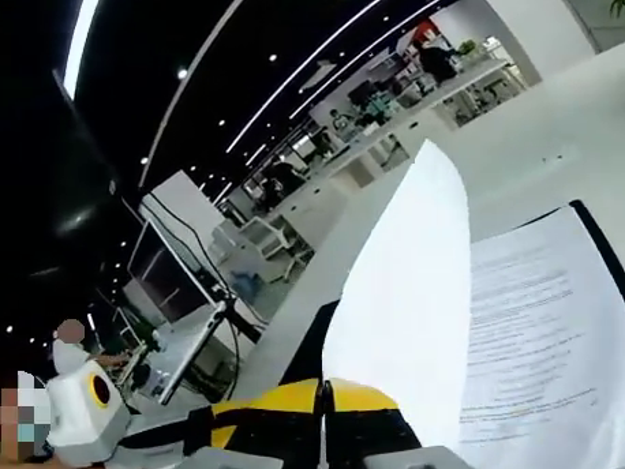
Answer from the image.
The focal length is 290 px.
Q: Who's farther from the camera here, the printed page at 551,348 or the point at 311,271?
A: the point at 311,271
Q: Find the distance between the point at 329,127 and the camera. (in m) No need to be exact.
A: about 5.8 metres
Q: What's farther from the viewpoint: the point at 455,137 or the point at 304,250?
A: the point at 304,250
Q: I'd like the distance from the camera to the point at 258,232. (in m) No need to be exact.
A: about 3.4 metres
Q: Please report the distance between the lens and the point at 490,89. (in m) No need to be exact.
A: about 3.1 metres
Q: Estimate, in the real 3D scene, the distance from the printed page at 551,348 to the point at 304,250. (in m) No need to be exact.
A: about 3.3 metres
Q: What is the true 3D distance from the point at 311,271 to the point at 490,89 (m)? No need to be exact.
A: about 4.0 metres
